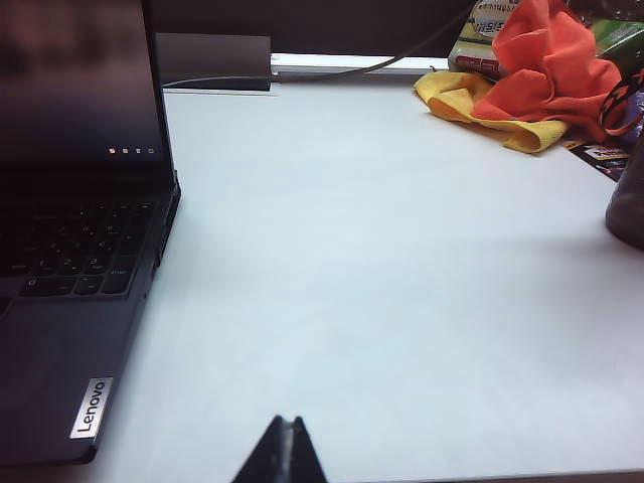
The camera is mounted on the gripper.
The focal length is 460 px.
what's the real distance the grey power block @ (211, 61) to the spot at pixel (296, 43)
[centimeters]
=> 13.6 cm.
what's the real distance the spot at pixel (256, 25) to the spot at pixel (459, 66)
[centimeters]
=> 31.3 cm.
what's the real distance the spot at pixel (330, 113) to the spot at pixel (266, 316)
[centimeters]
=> 36.9 cm.
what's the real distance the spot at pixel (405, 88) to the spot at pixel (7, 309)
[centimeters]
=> 58.1 cm.
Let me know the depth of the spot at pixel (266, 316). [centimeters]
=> 29.0 cm.
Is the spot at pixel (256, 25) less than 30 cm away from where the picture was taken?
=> No.
